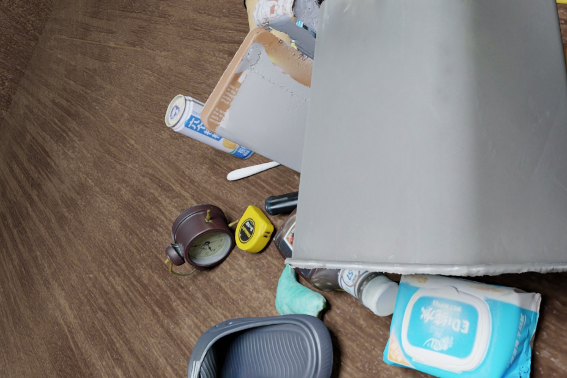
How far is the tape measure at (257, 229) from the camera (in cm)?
76.9
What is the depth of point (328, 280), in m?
0.59
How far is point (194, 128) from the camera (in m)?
0.81
